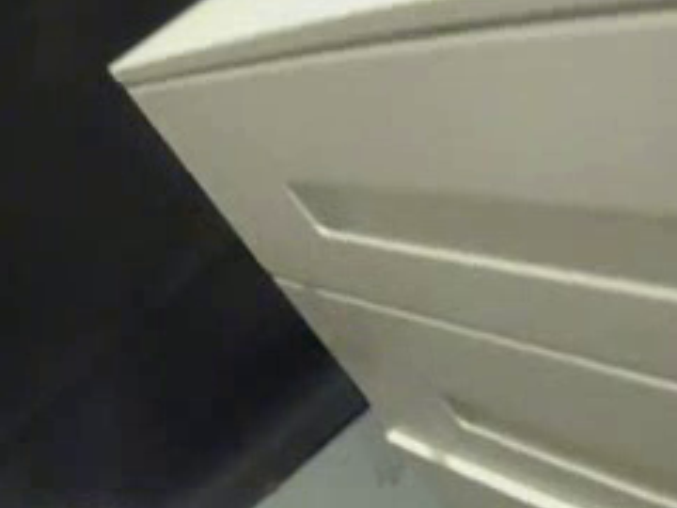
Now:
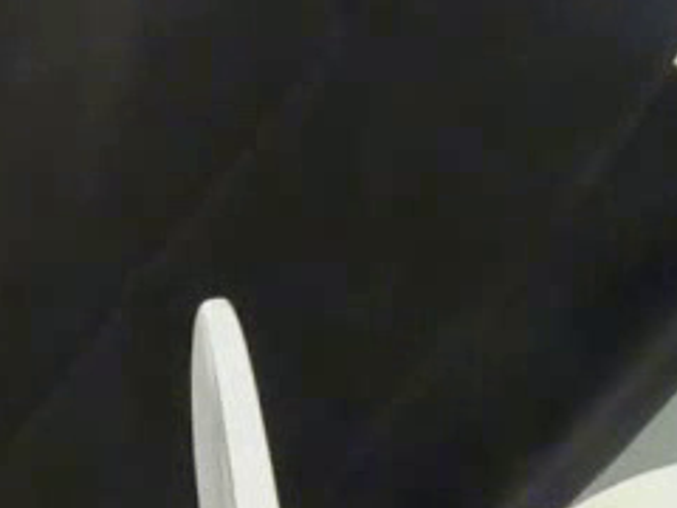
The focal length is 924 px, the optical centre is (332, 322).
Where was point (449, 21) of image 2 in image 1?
[61, 67]
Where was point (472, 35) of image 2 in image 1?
[82, 86]
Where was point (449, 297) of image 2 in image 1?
[3, 357]
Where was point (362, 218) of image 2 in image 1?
out of view
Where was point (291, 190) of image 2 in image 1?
out of view
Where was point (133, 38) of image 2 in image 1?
out of view
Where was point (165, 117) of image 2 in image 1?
out of view
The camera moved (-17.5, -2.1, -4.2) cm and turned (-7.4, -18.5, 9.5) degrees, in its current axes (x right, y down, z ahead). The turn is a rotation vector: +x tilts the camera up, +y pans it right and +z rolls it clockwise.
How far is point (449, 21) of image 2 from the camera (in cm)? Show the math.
Same point in image 1: (61, 67)
Lens distortion: too large to triangulate
Depth ≈ 96.4 cm
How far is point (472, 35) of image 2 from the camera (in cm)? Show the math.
Same point in image 1: (82, 86)
Lens distortion: too large to triangulate
Depth ≈ 97.7 cm
